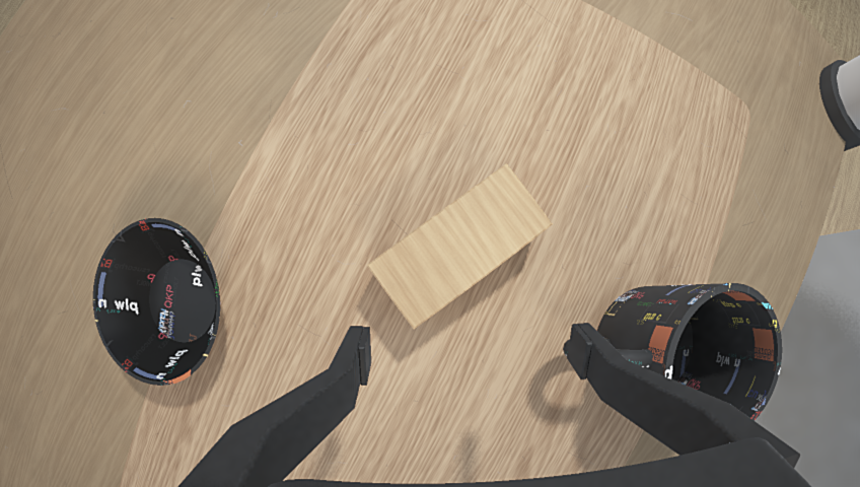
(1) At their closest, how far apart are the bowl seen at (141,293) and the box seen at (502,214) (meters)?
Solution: 0.087
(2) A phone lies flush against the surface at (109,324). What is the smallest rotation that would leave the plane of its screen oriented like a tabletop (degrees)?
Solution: 63
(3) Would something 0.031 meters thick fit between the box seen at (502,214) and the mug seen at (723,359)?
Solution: yes
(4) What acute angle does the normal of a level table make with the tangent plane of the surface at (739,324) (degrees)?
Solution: 0
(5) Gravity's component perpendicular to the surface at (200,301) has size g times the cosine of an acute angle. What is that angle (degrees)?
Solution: 0
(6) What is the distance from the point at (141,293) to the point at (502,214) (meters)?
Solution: 0.246
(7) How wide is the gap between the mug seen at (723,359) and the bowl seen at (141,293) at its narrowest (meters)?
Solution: 0.190
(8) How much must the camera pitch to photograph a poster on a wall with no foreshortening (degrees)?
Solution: 84
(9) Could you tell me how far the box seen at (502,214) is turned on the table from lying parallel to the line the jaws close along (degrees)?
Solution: 37
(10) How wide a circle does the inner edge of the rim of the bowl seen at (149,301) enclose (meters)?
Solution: 0.097
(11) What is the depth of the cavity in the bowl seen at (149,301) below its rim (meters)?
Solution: 0.038
